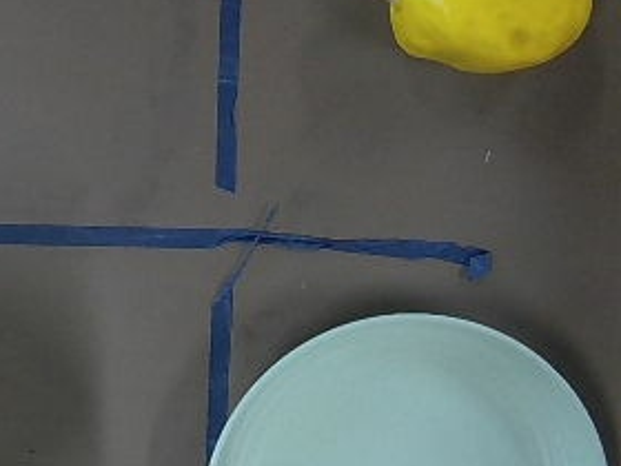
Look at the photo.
sensor-to-point at (x=449, y=464) distance:
0.541 m
the point at (x=515, y=300) z distance from camera:
0.545 m
the point at (x=404, y=9) range from camera:
0.483 m
true distance the point at (x=515, y=300) to the point at (x=449, y=464):
0.090 m
